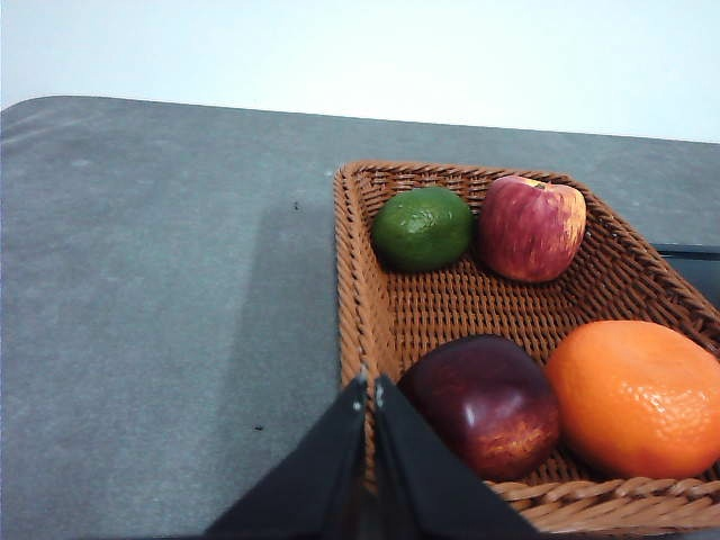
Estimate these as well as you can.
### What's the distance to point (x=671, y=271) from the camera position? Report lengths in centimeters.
around 30.5 cm

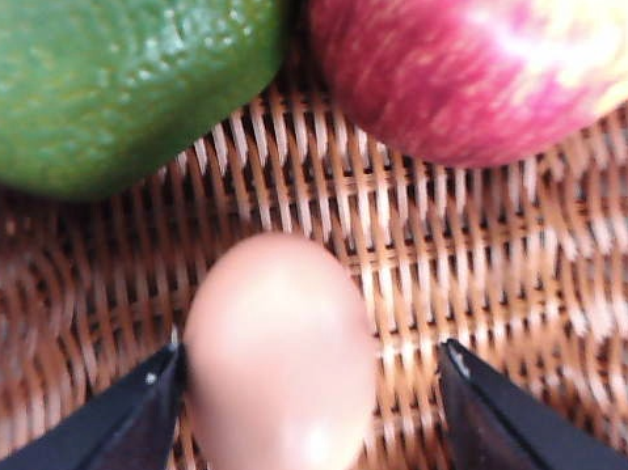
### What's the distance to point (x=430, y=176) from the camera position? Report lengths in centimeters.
around 16.1 cm

